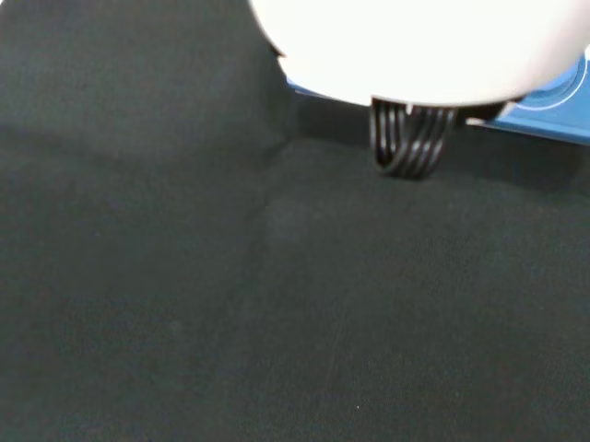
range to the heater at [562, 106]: 10 inches
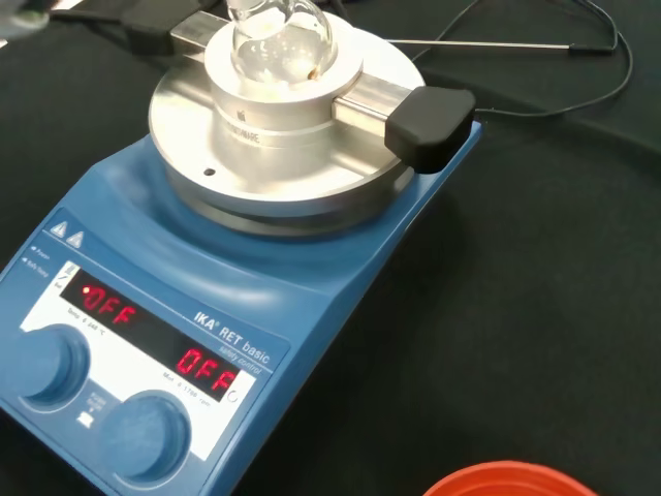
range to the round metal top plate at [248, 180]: 12 inches
